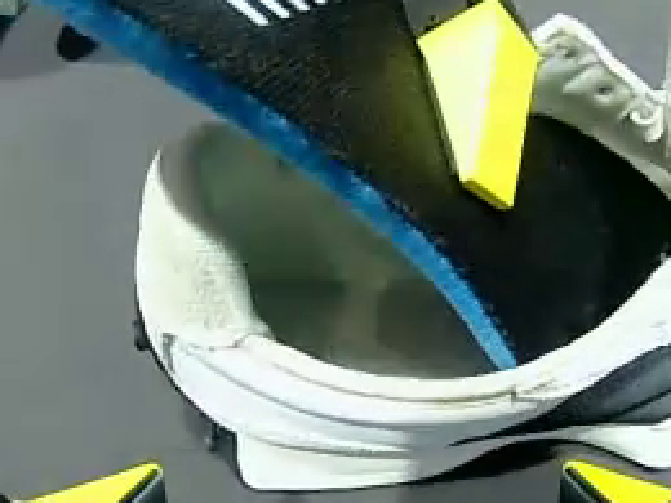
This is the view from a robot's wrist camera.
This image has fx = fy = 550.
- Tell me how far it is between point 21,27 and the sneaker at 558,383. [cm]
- roughly 48.5 cm
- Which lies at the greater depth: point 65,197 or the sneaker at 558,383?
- Looks like point 65,197.
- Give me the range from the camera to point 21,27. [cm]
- Approximately 39.3 cm.
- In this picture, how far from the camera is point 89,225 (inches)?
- Approximately 10.4 in.
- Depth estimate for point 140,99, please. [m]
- Somewhere near 0.312 m.
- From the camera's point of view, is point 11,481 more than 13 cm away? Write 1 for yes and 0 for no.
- 1
